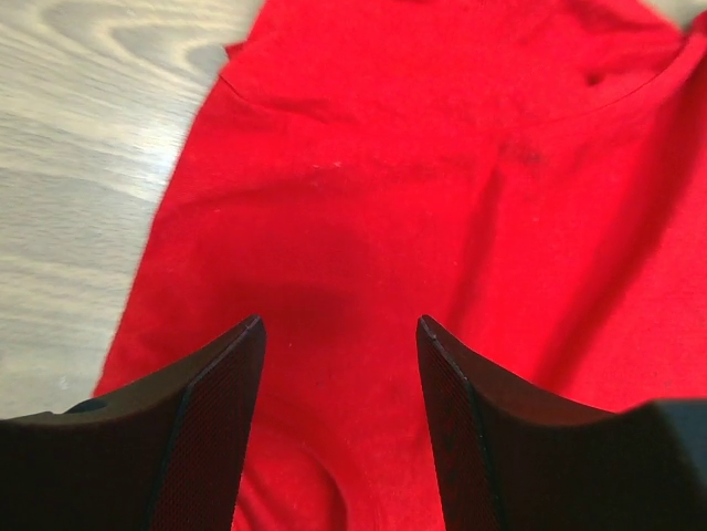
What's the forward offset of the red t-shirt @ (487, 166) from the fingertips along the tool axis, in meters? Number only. 0.071
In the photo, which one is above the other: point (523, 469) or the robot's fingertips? the robot's fingertips
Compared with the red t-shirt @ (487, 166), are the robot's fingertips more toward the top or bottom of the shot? bottom
